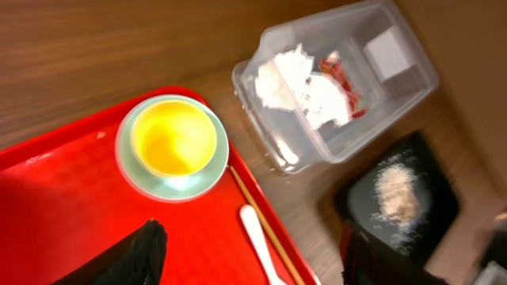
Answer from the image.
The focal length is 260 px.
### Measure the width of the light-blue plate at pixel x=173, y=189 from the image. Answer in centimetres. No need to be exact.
12

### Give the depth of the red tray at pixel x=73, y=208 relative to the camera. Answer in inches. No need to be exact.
10

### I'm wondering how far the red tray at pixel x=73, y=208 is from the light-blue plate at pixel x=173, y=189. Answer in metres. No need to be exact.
0.11

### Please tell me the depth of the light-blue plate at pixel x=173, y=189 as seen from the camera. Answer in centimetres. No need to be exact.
27

